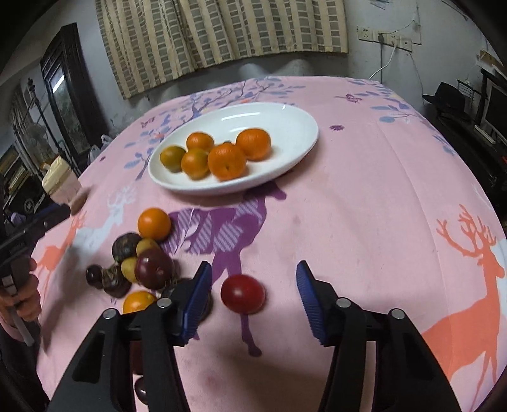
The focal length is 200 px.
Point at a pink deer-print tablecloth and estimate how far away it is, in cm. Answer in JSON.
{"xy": [364, 196], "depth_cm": 17.8}
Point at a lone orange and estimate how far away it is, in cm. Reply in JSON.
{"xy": [154, 223], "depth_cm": 18.1}
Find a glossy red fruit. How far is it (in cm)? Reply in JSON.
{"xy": [243, 293], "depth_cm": 12.3}
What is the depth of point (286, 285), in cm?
14.2
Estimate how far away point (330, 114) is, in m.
0.318
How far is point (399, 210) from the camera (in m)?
0.157
